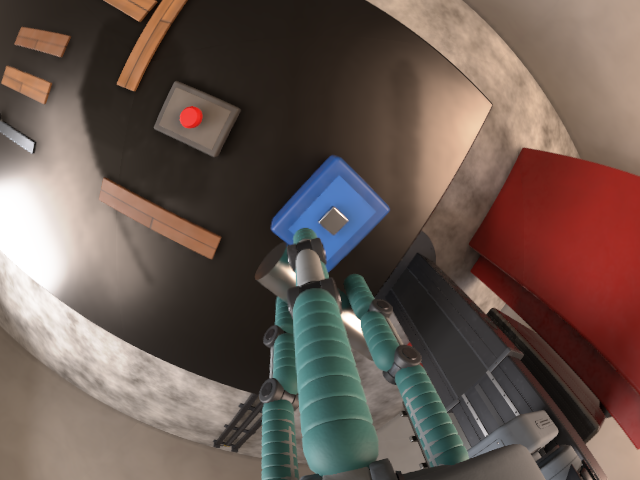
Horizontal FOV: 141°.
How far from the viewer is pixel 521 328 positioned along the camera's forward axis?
85.0cm

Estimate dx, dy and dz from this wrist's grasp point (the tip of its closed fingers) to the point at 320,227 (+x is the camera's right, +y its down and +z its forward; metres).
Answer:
(0.002, -0.050, 0.240)

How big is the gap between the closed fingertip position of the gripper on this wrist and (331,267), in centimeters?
27.5

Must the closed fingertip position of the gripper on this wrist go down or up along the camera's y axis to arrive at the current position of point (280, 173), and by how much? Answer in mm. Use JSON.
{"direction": "up", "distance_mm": 143}

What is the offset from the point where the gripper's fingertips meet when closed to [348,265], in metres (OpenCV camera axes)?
(0.058, 0.020, 0.339)

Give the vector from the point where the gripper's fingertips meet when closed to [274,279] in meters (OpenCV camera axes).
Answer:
(-0.025, -0.007, -0.024)

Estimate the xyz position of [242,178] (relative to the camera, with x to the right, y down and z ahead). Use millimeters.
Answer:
(-133, -105, 424)

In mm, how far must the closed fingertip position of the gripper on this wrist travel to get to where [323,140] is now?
313

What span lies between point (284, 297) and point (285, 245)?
0.032 meters

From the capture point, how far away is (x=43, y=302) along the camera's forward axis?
1192 mm

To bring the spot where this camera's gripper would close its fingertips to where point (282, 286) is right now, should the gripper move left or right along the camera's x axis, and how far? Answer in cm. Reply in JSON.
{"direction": "left", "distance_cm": 2.1}

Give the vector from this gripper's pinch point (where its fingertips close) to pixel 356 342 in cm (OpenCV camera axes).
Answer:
(2.8, 4.5, 0.6)

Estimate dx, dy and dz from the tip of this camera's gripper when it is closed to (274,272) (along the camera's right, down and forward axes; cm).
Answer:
(-2.5, -1.1, -2.5)

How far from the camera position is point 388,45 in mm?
359

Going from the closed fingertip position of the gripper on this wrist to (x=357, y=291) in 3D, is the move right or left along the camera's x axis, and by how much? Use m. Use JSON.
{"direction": "right", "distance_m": 0.026}

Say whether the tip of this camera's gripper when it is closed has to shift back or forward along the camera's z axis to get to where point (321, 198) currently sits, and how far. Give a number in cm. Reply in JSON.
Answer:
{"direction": "forward", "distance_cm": 22.2}

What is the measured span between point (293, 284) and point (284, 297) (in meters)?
0.012

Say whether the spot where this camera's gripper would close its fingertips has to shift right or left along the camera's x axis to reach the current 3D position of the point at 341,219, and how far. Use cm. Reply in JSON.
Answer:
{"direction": "right", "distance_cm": 3.5}

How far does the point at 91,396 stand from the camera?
164.0 centimetres

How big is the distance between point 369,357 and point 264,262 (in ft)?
0.370
